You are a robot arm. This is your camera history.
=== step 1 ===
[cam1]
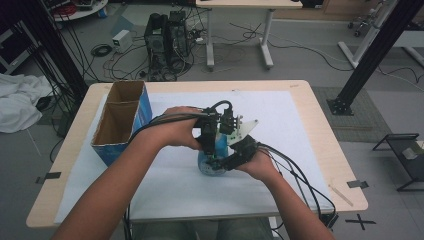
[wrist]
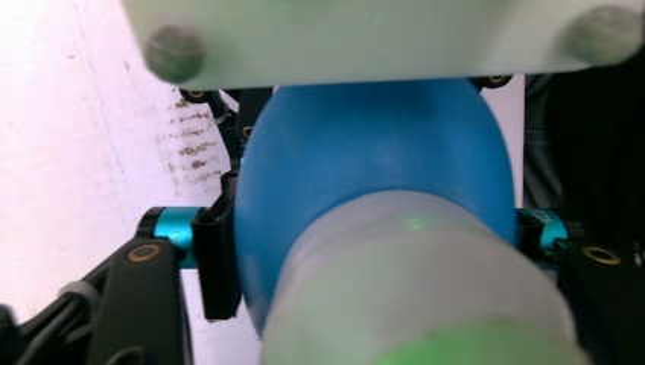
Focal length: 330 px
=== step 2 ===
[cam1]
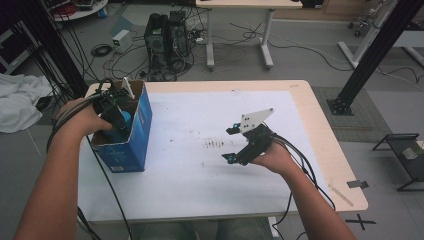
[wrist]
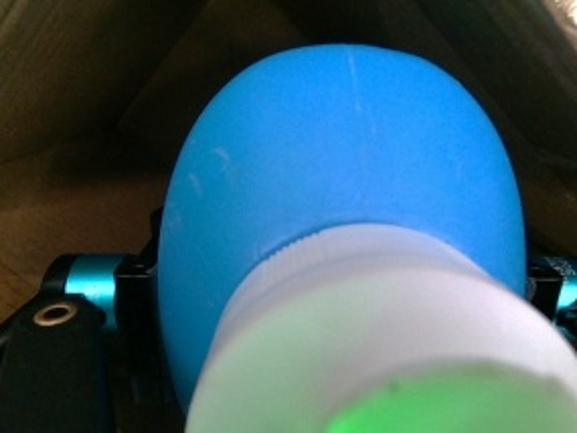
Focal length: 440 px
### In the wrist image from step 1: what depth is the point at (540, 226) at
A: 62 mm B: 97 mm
B

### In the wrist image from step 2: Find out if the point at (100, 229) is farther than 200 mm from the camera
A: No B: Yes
A

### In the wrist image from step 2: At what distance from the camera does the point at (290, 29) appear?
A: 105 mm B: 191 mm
B

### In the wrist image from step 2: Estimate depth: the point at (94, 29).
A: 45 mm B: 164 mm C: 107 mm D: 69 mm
C

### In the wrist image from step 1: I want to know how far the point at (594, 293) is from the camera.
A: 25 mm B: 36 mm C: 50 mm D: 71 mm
D

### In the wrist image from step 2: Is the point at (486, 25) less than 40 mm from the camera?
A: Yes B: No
B

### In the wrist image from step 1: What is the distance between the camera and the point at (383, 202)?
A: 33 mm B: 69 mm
B

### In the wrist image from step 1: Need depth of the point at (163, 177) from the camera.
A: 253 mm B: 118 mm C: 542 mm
A

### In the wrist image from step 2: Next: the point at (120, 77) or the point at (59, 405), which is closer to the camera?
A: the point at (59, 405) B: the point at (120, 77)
A

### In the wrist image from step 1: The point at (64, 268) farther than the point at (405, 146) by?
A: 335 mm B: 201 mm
B

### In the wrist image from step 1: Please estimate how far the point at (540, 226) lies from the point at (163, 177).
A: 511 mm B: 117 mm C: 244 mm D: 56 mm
C

